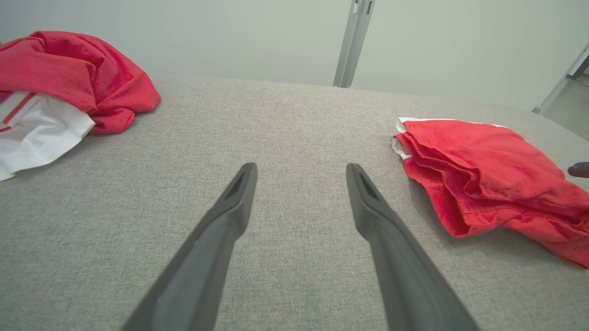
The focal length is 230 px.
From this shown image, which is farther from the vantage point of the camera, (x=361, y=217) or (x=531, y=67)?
(x=531, y=67)

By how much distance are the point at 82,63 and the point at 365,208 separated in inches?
11.07

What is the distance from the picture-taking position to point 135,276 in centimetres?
14.0

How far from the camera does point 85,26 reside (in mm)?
521

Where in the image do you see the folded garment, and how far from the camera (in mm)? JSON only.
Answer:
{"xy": [487, 174], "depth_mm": 194}

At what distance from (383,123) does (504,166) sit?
146mm

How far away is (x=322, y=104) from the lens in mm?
343

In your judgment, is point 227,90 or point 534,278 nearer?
point 534,278

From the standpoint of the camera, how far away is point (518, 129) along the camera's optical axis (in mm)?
382

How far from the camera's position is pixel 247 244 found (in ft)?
0.539

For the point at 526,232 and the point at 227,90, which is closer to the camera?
the point at 526,232

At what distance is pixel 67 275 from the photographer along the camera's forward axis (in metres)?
0.133

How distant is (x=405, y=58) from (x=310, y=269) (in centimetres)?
78.5

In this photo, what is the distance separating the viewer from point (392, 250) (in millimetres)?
69

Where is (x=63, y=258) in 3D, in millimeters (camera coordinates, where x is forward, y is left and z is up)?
(139, 154, -67)

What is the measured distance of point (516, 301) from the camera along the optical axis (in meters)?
0.163

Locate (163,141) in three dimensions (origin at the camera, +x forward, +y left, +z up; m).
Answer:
(0.232, 0.137, 0.018)

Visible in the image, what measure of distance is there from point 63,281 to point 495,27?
1.123 m
